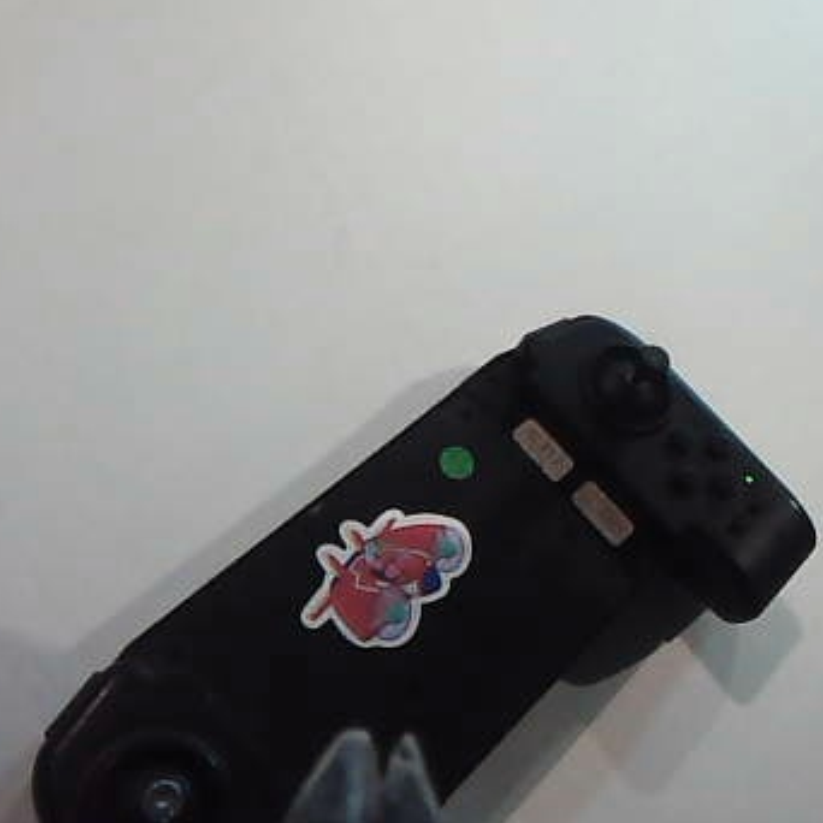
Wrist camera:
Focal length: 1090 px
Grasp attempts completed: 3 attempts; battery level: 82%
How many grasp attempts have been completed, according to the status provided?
The status indicates that 3 grasp attempts have been completed.
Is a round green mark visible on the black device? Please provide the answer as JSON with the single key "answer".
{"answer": "yes"}
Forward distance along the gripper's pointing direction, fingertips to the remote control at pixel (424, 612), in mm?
154
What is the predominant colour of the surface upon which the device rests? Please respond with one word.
White
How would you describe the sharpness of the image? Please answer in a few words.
Somewhat soft and grainy
